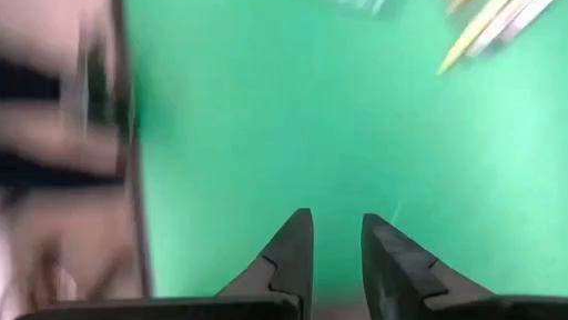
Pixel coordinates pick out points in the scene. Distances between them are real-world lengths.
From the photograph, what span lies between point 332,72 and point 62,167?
21.9 centimetres

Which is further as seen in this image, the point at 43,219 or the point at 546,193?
the point at 43,219

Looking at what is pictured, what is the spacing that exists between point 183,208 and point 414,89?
7.63 inches

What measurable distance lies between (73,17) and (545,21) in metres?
0.392

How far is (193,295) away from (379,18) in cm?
24.5

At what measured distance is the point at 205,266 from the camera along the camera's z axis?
0.271 meters

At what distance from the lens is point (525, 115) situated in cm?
21.9

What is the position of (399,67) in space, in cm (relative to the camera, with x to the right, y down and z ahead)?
(8.2, -6.5, 25.1)

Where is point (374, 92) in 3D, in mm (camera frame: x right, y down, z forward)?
(64, -47, 254)

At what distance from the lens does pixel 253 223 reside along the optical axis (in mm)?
265

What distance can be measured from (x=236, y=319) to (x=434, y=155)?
221mm

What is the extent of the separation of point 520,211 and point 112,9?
36.5 cm

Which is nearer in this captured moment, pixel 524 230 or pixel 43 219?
pixel 524 230

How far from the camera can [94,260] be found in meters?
0.307

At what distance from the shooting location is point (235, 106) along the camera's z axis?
289mm

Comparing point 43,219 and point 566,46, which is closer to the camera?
point 566,46

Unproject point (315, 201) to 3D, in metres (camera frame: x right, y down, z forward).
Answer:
(0.022, 0.029, 0.253)

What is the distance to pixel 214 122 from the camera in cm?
29.3

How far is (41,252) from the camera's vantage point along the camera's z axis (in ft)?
1.044

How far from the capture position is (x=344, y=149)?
253mm

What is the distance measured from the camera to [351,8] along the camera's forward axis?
0.273 m
